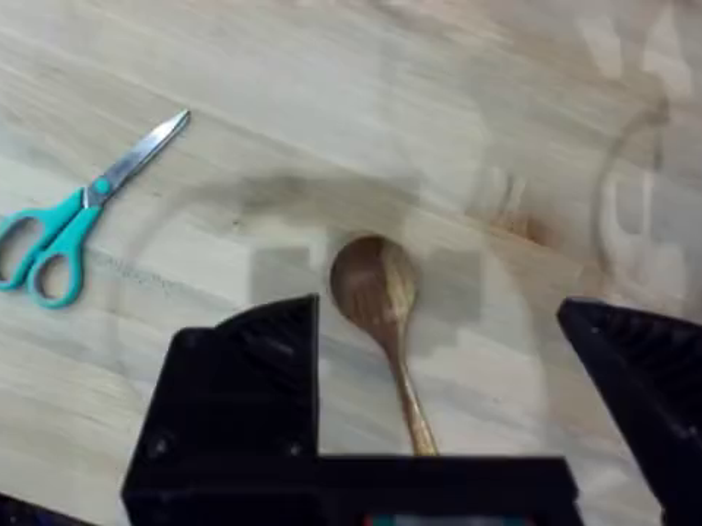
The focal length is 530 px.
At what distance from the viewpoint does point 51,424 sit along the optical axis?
0.432 m

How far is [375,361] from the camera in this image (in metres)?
0.455

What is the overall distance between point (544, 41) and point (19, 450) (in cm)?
55.5

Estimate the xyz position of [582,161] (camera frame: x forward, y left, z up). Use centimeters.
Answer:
(46.1, -19.5, 8.6)

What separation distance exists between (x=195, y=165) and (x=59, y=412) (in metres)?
0.236

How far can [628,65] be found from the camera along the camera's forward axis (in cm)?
46.0

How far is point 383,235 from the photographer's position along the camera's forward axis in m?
0.449

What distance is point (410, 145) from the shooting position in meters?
0.447

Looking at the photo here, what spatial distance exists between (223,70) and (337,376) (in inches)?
10.62

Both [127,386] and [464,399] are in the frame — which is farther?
[464,399]

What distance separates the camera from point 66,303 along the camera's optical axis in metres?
0.422

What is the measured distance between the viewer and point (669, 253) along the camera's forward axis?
474 millimetres

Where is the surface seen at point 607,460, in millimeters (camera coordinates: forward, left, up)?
(481, -225, -175)

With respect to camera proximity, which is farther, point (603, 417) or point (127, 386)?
point (603, 417)

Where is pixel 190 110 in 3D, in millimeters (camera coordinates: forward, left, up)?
(428, 131, 124)

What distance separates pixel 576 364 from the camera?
47.2 cm

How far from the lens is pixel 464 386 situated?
0.464m

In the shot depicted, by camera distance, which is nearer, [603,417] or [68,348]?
[68,348]

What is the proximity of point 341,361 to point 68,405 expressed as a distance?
232mm

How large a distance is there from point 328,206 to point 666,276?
29.8cm

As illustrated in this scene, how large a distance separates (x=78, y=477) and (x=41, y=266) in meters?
0.181
